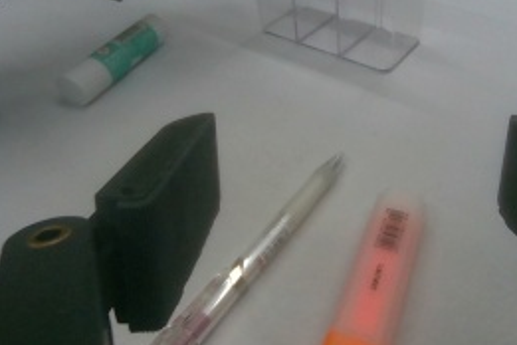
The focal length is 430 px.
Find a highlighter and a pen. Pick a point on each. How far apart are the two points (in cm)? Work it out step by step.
Highlighter: at (363, 328), depth ≈ 16.7 cm
Pen: at (191, 326), depth ≈ 18.4 cm
Difference across the image ≈ 7.3 cm
Depth difference = 18.4 − 16.7 = 1.7 cm
Distance = √(difference across the image² + depth difference²) = √(7.3² + 1.7²) = 7.5 cm
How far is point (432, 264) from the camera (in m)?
0.20
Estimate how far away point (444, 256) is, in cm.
20.5
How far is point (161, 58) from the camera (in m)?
0.35
